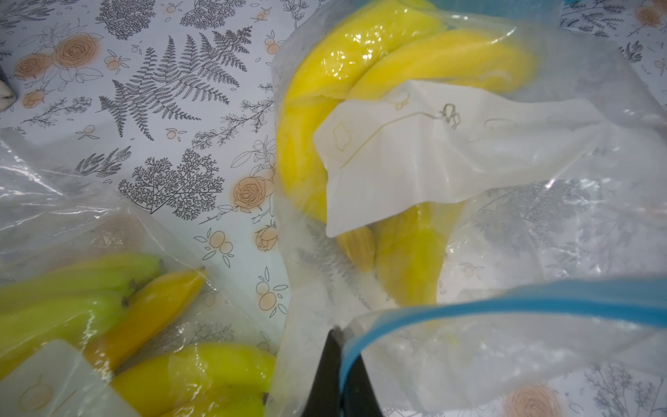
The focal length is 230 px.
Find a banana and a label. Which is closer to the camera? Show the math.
Banana: pixel (170, 378), depth ≈ 13.1 cm
Label: pixel (70, 378), depth ≈ 9.8 cm
Comparison: 9.8 < 13.1
Closer: label
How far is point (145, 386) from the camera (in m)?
0.128
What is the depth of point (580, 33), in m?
0.251
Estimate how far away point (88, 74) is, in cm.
22.5
